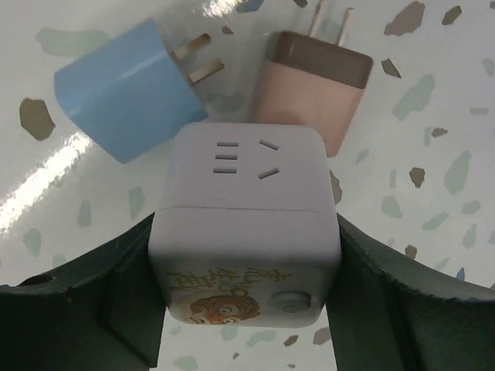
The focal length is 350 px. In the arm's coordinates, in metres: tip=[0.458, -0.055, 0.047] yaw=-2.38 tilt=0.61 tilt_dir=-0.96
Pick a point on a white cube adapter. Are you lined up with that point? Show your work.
White cube adapter: at (245, 240)
Spot straight below the gripper: (246, 215)
Offset right in the picture ~ -0.005 m
Offset up in the picture ~ 0.013 m (as if seen from straight overhead; perspective puts the point's pixel below the landing spot)
Picture right, in the arm's axes = (cos(yaw), sin(yaw)) = (cos(-2.38), sin(-2.38)) = (-0.724, -0.690)
Picture up, in the arm's axes = (-sin(yaw), cos(yaw)) = (0.690, -0.724)
Move = offset right * picture right + offset up * picture up = -0.005 * (-0.724, -0.690) + 0.013 * (0.690, -0.724) = (0.013, -0.006) m
Target = tip + move = (0.458, -0.055) + (0.013, -0.006) = (0.471, -0.061) m
Length of the move = sqrt(0.013**2 + (-0.006)**2) = 0.014 m
Lined up (within 0.02 m)? 0.014 < 0.02, so yes
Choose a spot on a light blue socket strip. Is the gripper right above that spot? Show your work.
Light blue socket strip: at (128, 95)
Spot straight below the gripper: (246, 215)
Offset right in the picture ~ -0.044 m
Offset up in the picture ~ 0.051 m
Picture right, in the arm's axes = (cos(yaw), sin(yaw)) = (cos(-2.38), sin(-2.38)) = (-0.724, -0.690)
Picture up, in the arm's axes = (-sin(yaw), cos(yaw)) = (0.690, -0.724)
Move = offset right * picture right + offset up * picture up = -0.044 * (-0.724, -0.690) + 0.051 * (0.690, -0.724) = (0.067, -0.007) m
Target = tip + move = (0.458, -0.055) + (0.067, -0.007) = (0.525, -0.062) m
Length of the move = sqrt(0.067**2 + (-0.007)**2) = 0.067 m
Lined up (within 0.02 m)? 0.067 >= 0.02, so no
